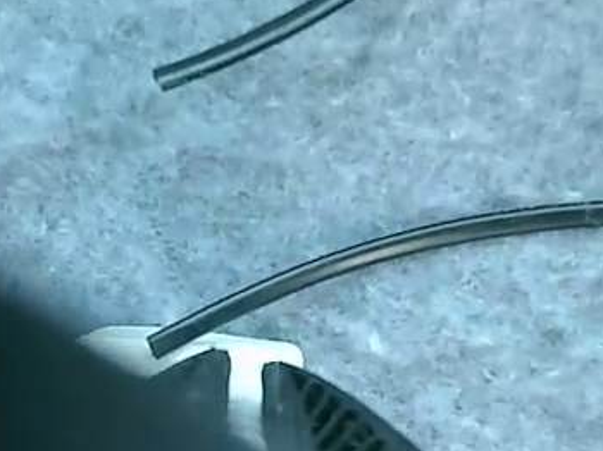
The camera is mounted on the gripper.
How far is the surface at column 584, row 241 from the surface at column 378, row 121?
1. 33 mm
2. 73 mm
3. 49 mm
3. 49 mm
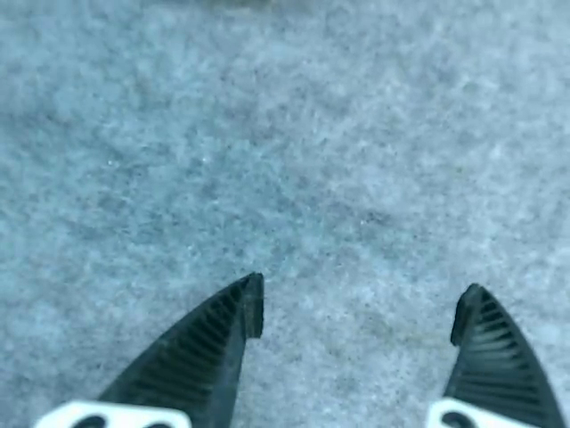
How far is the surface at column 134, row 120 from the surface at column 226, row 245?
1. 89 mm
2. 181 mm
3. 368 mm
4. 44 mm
4. 44 mm
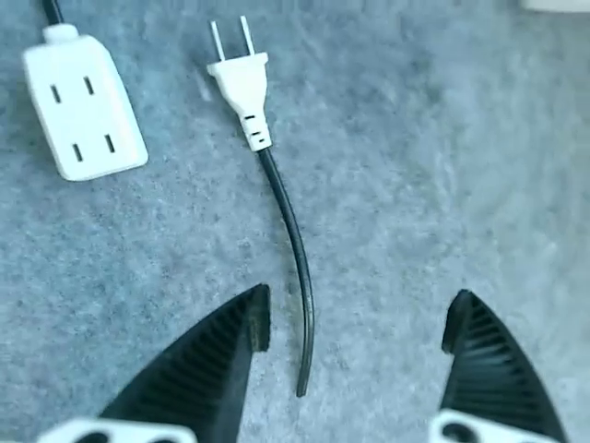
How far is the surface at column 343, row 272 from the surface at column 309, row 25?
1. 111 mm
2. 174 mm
1. 111 mm
